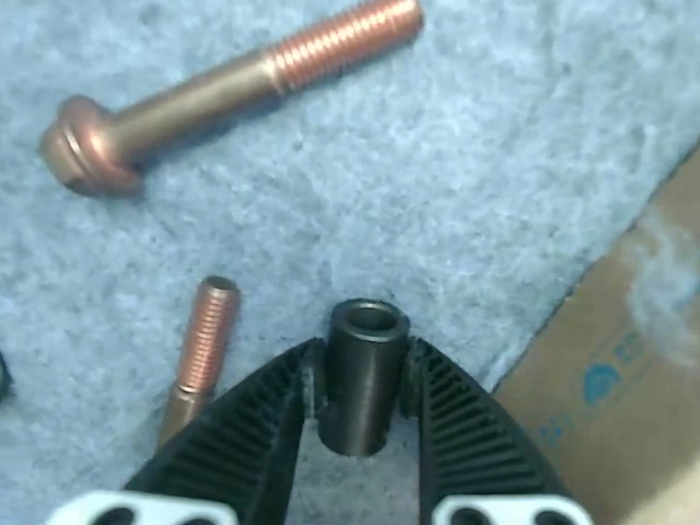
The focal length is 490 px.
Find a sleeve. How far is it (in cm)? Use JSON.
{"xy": [362, 383], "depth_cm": 11.0}
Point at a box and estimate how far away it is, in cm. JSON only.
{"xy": [623, 362], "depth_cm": 8.9}
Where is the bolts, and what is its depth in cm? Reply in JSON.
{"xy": [224, 93], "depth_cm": 9.3}
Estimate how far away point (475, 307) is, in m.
0.119
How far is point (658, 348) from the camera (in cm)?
8.4
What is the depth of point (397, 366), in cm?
11.3
